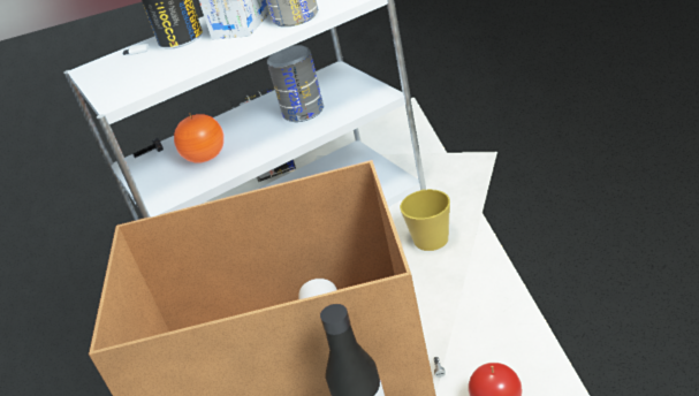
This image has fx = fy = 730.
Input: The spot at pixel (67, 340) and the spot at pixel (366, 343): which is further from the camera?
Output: the spot at pixel (67, 340)
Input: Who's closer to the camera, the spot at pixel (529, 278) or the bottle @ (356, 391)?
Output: the bottle @ (356, 391)
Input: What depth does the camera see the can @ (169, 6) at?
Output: 109.1cm
